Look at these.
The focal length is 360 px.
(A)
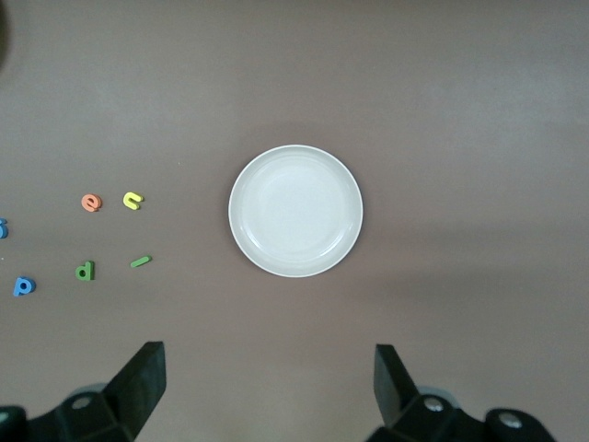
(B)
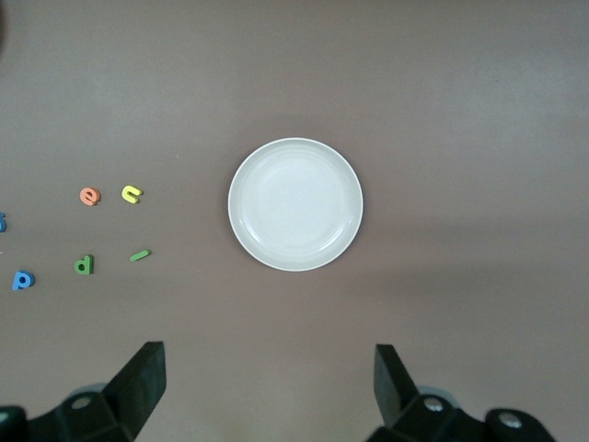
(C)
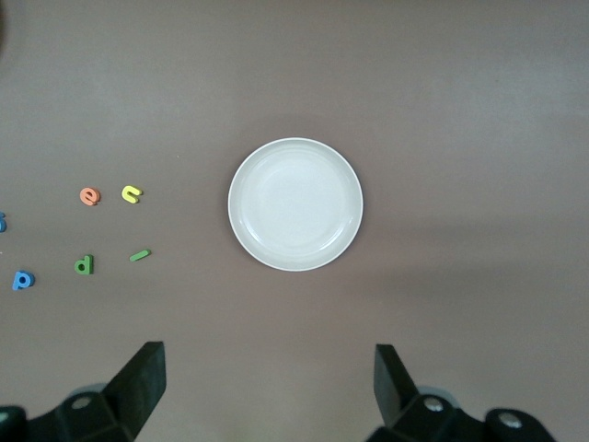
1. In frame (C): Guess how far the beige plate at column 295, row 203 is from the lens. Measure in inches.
Roughly 21.4 inches.
